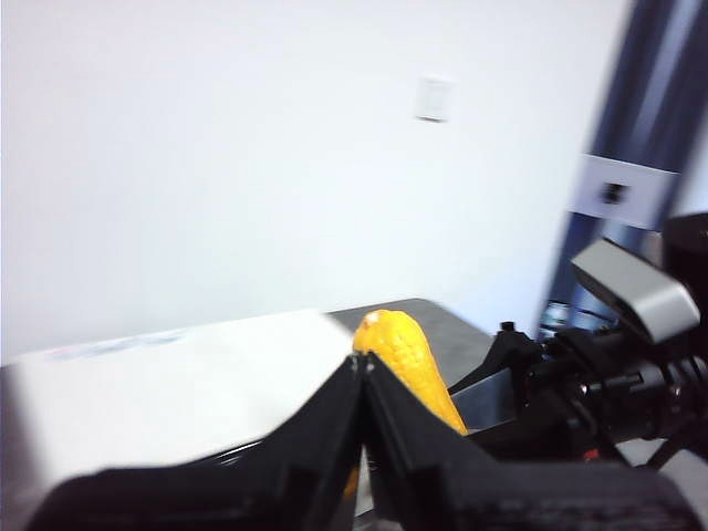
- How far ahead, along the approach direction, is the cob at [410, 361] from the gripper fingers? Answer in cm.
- 3.1 cm from the fingertips.
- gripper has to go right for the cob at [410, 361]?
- Yes.
